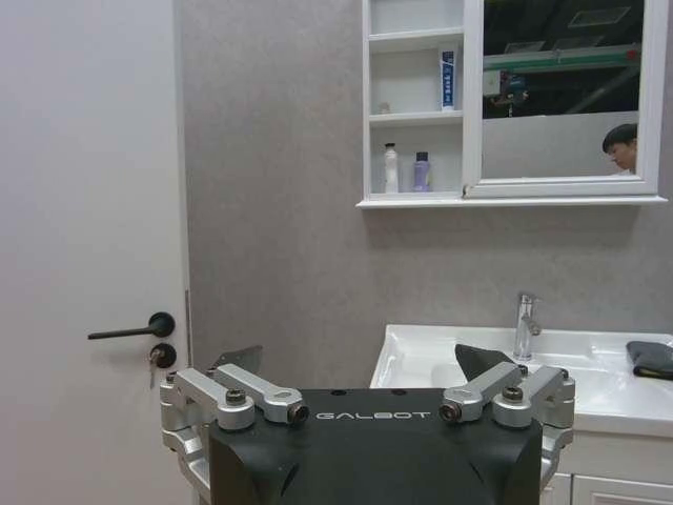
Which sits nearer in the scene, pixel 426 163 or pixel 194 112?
pixel 426 163

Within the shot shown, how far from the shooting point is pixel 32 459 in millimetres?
860

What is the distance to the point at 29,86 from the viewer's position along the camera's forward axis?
0.795 meters

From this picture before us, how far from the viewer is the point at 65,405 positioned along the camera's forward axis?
860 millimetres

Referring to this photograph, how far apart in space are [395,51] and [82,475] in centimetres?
135.7

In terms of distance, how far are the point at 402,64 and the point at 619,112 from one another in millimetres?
605

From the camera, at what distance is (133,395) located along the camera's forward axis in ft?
2.759

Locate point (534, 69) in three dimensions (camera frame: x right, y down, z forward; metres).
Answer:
(0.525, -0.502, 1.090)

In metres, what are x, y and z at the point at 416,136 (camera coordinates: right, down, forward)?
(0.241, -0.371, 1.256)

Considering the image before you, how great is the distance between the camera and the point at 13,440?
2.667ft

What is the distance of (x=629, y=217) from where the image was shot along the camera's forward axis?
115.9 centimetres

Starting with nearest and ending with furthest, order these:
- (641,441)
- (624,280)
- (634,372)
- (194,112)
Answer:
(641,441) → (634,372) → (624,280) → (194,112)

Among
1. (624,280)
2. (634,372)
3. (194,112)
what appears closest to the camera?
(634,372)

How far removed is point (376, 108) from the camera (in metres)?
1.268

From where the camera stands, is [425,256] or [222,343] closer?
[425,256]

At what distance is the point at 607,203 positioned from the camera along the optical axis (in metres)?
1.067

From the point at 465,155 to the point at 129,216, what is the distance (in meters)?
0.849

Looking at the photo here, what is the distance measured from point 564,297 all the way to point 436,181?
51.1cm

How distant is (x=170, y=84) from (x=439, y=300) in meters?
0.937

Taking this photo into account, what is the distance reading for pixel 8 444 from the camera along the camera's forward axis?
0.808 meters

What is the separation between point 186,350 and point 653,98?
1262 millimetres

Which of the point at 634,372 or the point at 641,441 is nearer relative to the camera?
the point at 641,441

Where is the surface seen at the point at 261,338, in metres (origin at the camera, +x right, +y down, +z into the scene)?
(-0.265, 0.278, 1.428)
